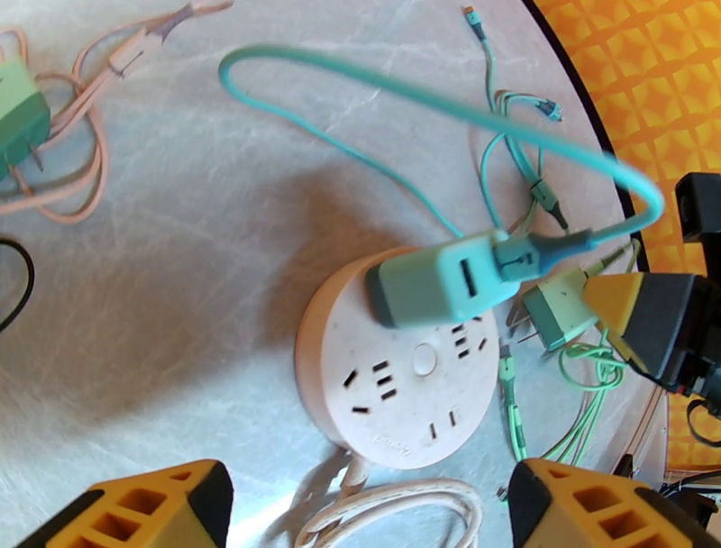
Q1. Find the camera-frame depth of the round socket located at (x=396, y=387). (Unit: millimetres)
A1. Around 156 mm.

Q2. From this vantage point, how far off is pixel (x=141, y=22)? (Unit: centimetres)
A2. About 13.3 cm.

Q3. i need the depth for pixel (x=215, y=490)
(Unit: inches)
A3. The camera is 3.2 in from pixel (x=215, y=490).

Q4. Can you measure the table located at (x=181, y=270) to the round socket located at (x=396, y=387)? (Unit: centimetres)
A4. Best guess: 10.2 cm.

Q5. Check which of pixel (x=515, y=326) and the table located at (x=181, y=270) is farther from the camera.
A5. That's pixel (x=515, y=326).

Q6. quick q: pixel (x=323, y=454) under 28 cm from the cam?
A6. yep

